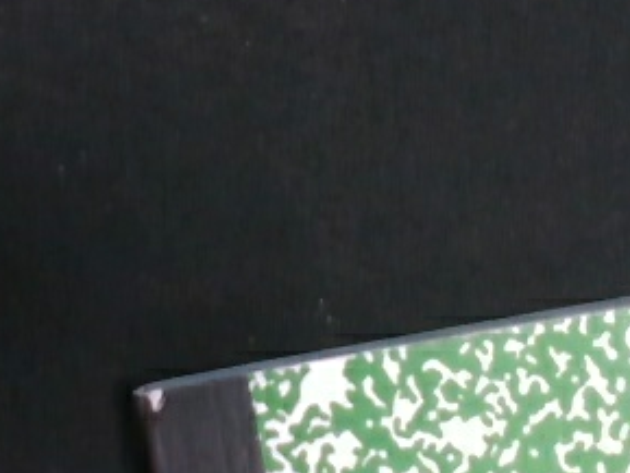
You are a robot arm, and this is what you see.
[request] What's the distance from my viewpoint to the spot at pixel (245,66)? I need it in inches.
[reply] About 8.9 in
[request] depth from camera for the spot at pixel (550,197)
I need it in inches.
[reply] About 9.1 in
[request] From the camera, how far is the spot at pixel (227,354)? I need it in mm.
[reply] About 230 mm
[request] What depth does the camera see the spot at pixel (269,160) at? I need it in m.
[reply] About 0.228 m
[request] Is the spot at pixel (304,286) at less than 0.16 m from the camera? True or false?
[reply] False
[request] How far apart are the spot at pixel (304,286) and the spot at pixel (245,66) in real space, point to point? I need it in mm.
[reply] About 39 mm
